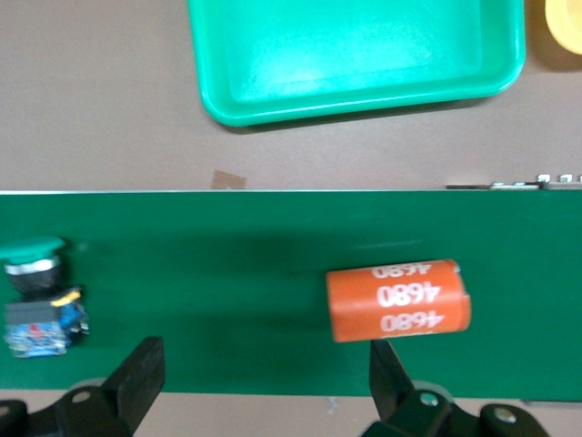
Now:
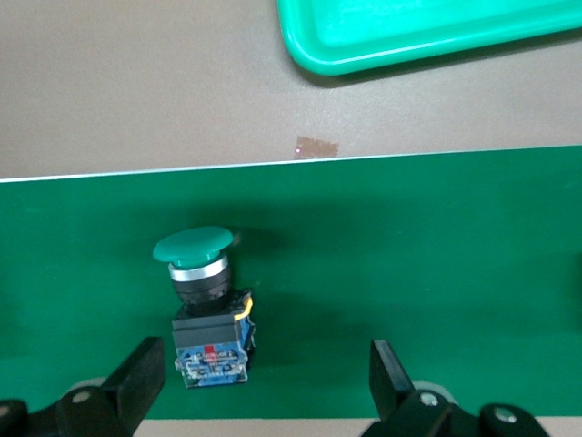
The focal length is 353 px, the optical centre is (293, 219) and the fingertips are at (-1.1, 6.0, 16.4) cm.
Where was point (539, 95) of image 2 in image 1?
[405, 149]
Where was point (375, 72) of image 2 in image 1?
[274, 125]
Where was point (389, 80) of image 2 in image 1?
[287, 131]
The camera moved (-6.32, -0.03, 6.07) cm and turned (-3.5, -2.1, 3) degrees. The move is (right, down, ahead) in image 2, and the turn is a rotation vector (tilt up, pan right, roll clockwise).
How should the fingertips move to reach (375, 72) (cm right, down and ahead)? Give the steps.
In image 1: (274, 125)
Lens distortion: small
Corrected for the turn = (274, 125) rotated by (3.5, 2.1, -3) degrees = (281, 102)
Shift in x = 281 - 375 = -94 px
Pixels from centre = 281 - 293 = -12 px
Depth = (focal length * move right - pixels from centre * move ahead) / shift = (353 * (-6.32) - (-12) * 6.07) / (-94) = (-2230.96 - (-72.84)) / (-94) = -2158.12 / (-94) = 23.0 cm
Right of the camera = (x - centre x) * depth / focal length = (375 - 293) * 23.0 / 353 = 5.3 cm
Down from the camera = (y - centre y) * depth / focal length = (72 - 219) * 23.0 / 353 = -9.6 cm
From the fingertips = (right, down, depth) - fingertips = (5.3, -9.6, 23.0) - (-1.1, 6.0, 16.4) = (6.4, -15.6, 6.6) cm
Would closing now pinch that exact spot? no
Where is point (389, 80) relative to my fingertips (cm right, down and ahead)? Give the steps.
In image 1: (287, 131)
Lens distortion: small
Corrected for the turn = (287, 131) rotated by (3.5, 2.1, -3) degrees = (295, 108)
Shift in x = 295 - 389 = -94 px
Pixels from centre = 295 - 293 = 2 px
Depth = (focal length * move right - pixels from centre * move ahead) / shift = (353 * (-6.32) - 2 * 6.07) / (-94) = (-2230.96 - 12.14) / (-94) = -2243.1 / (-94) = 23.9 cm
Right of the camera = (x - centre x) * depth / focal length = (389 - 293) * 23.9 / 353 = 6.5 cm
Down from the camera = (y - centre y) * depth / focal length = (80 - 219) * 23.9 / 353 = -9.4 cm
From the fingertips = (right, down, depth) - fingertips = (6.5, -9.4, 23.9) - (-1.1, 6.0, 16.4) = (7.6, -15.4, 7.5) cm
Would closing now pinch that exact spot? no
